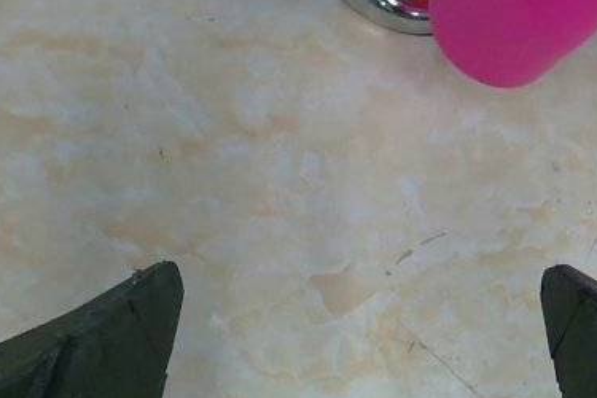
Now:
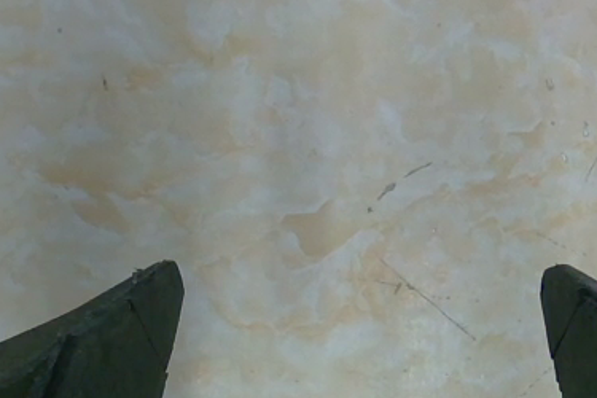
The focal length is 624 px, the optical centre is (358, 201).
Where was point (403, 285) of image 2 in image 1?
[416, 344]
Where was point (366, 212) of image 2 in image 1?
[385, 275]
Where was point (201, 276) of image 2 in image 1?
[234, 326]
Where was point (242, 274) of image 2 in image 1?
[270, 326]
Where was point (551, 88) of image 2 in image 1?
[557, 169]
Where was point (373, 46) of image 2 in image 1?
[396, 128]
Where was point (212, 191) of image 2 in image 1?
[248, 250]
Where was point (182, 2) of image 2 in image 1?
[231, 85]
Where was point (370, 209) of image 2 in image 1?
[388, 272]
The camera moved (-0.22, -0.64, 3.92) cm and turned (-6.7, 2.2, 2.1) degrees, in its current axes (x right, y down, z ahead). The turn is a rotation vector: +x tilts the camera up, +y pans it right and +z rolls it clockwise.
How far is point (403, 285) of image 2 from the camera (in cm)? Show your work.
In image 1: (416, 344)
Lens distortion: small
Without the rotation = (416, 344) rotated by (6.7, -2.2, -2.1) degrees = (395, 267)
Shift in y = 267 - 285 = -18 px
Pixels from centre = 267 - 201 = 66 px
Depth = (focal length * move down - pixels from centre * move ahead) / shift = (624 * (-0.64) - 66 * 3.92) / (-18) = (-399.36 - 258.72) / (-18) = -658.08 / (-18) = 36.6 cm
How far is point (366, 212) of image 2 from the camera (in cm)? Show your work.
In image 1: (385, 275)
Lens distortion: small
Without the rotation = (385, 275) rotated by (6.7, -2.2, -2.1) degrees = (362, 201)
Shift in y = 201 - 212 = -11 px
Pixels from centre = 201 - 201 = 0 px
Depth = (focal length * move down - pixels from centre * move ahead) / shift = (624 * (-0.64) - 0 * 3.92) / (-11) = (-399.36 - 0) / (-11) = -399.36 / (-11) = 36.3 cm
